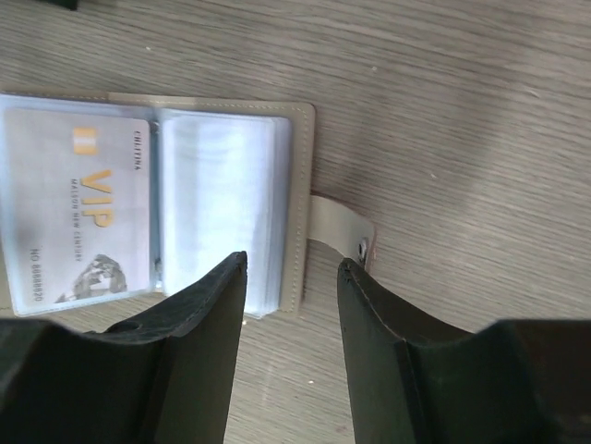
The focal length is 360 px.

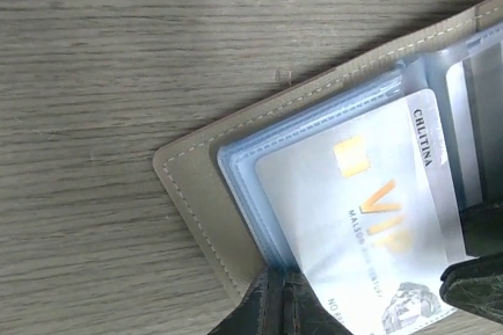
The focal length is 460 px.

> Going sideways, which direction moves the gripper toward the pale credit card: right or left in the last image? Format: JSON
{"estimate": "right"}
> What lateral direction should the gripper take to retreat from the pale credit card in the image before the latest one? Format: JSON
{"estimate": "right"}
